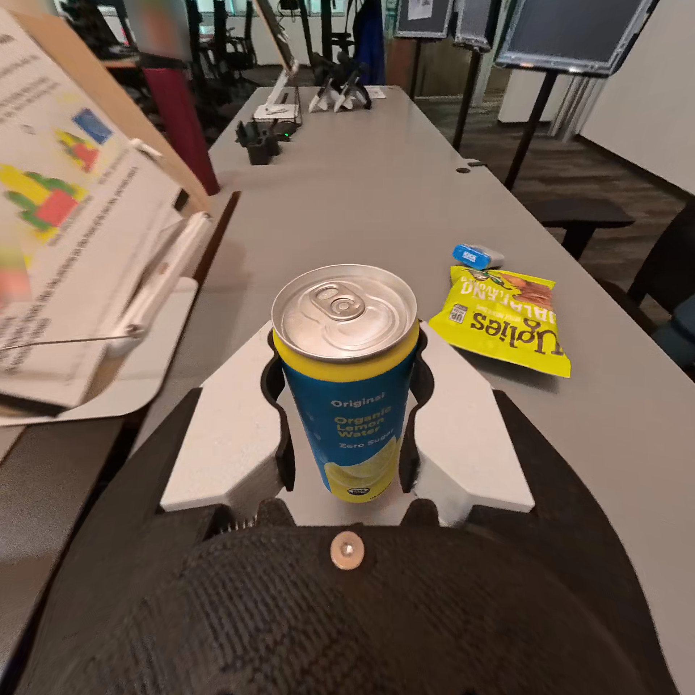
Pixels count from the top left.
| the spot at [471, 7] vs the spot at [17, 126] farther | The spot at [471, 7] |
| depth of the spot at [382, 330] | 10.4cm |
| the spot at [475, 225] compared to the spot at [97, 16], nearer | The spot at [475, 225] |
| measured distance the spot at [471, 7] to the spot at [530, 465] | 116.5cm |
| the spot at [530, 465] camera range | 6.8cm |
